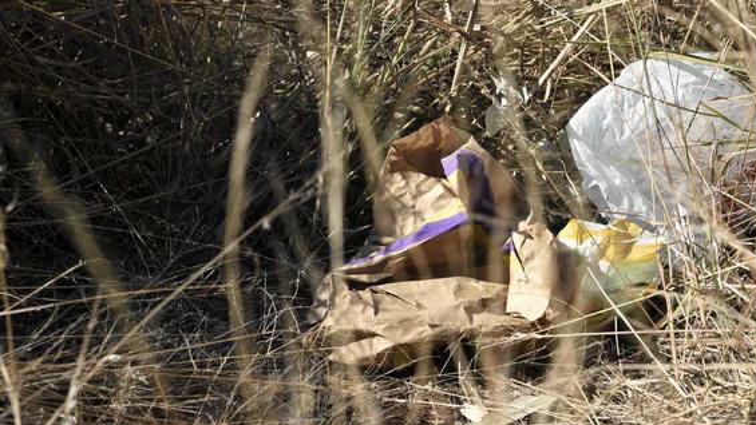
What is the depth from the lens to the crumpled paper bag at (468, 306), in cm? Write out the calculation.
Opposite edges: (320, 325), (660, 254)
Physical span across the line of sight ≈ 37.3 cm
Apparent span = √((660 - 320)² + (325 - 254)²) = 347 px
Focal length ≈ 2830 px
Depth = focal length × physical span / apparent span = 2830 × 37.3 / 347 = 304.2 cm
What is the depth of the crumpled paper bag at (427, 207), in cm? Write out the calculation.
Opposite edges: (339, 269), (507, 269)
Physical span across the line of sight ≈ 18.5 cm
Apparent span = 507 - 339 = 168 px
Depth = focal length × physical span / apparent span = 2830 × 18.5 / 168 = 311.6 cm
